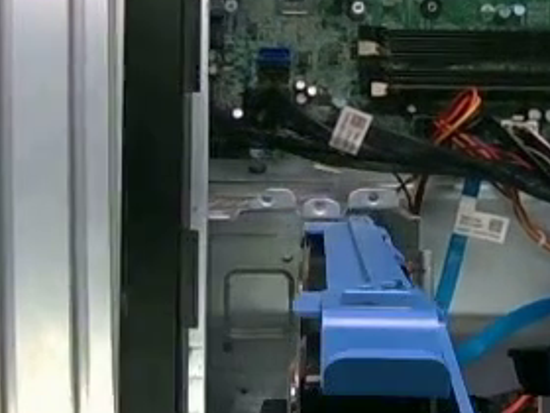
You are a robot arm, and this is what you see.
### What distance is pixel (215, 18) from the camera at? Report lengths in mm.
Approx. 402 millimetres.

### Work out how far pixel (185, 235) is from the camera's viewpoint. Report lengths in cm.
Approx. 25.5 centimetres.

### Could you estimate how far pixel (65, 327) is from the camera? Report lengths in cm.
Approx. 43.6 centimetres.

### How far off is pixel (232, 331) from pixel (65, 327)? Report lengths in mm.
Approx. 91 millimetres.

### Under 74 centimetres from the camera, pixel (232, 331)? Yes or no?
Yes.

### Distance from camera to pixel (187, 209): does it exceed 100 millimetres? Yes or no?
Yes.

